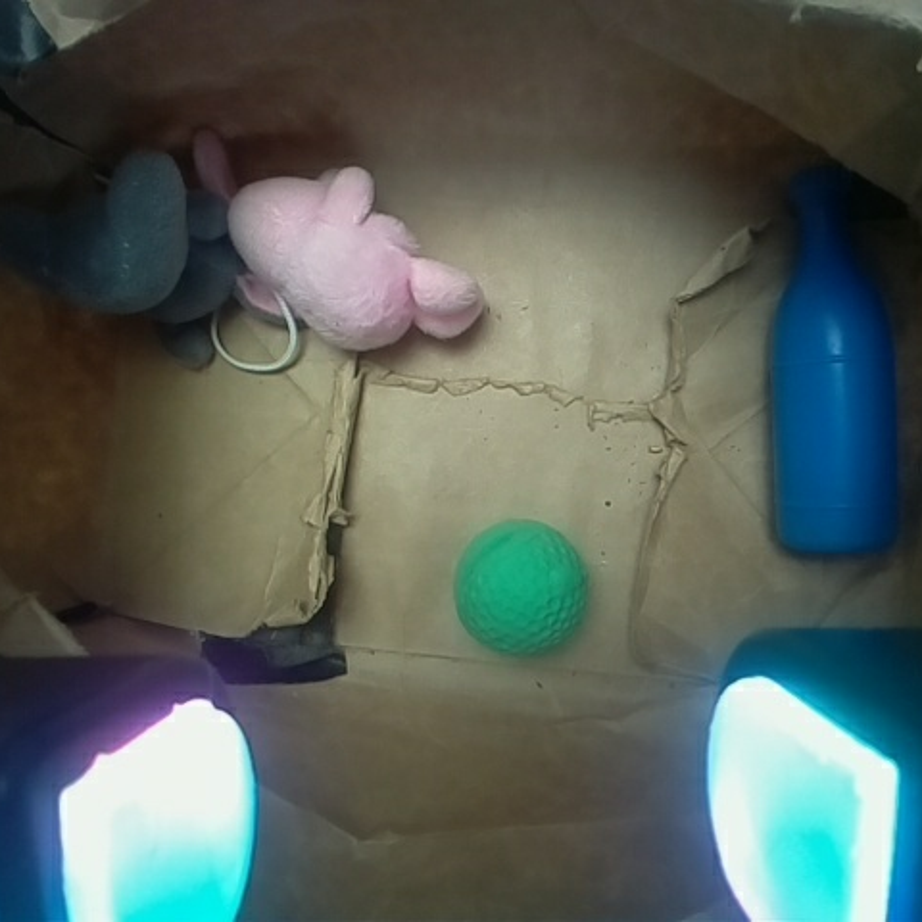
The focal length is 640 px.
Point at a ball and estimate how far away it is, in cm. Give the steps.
Pixel: (523, 581)
Edge pixels: (521, 521), (521, 655)
Size in the image = 655 - 521 = 134 px
Real size ≈ 4.1 cm
Distance = focal length × real size / size in the image = 640 × 4.1 / 134 = 19.6 cm
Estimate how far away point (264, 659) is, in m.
0.217
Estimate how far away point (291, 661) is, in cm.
21.6
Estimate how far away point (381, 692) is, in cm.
21.4
